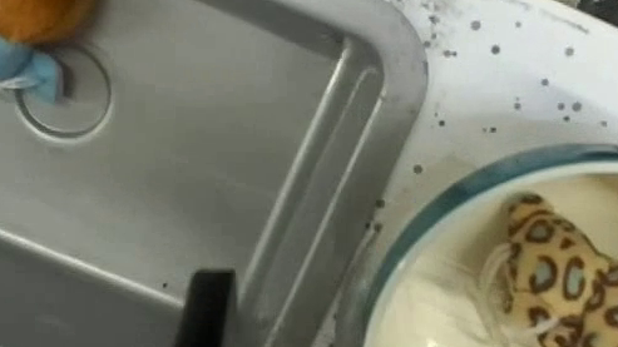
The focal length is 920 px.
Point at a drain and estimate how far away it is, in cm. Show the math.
Pixel: (65, 119)
Edges: (36, 130), (101, 64)
Apparent size = √((101 − 36)² + (130 − 64)²) = 93 px
True size ≈ 4.0 cm
Distance = focal length × true size ÷ apparent size = 920 × 4.0 ÷ 93 = 39.6 cm
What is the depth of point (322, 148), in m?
0.375
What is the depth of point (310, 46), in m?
0.371
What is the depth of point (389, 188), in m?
0.319
